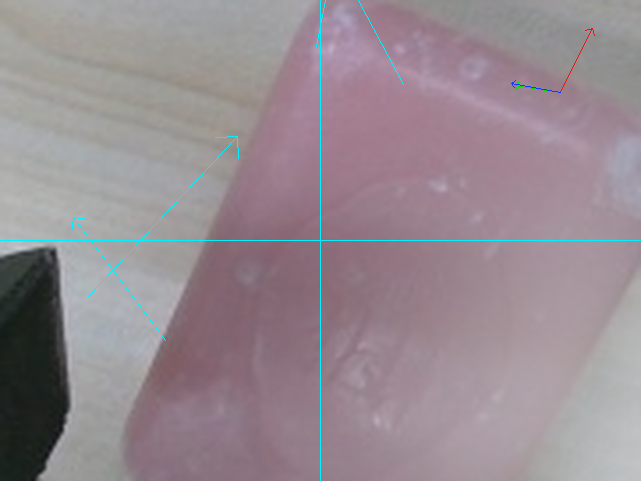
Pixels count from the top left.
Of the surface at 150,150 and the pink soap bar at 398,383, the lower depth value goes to the pink soap bar at 398,383.
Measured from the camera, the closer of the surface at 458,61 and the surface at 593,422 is the surface at 458,61.
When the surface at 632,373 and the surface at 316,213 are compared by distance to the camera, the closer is the surface at 316,213.
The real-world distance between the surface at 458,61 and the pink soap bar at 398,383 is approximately 4.2 centimeters.
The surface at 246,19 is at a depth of 12.7 centimeters.
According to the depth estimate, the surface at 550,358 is 9.9 centimeters from the camera.
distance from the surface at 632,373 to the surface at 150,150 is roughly 8.9 centimeters
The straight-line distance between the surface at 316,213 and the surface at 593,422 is 6.3 centimeters.
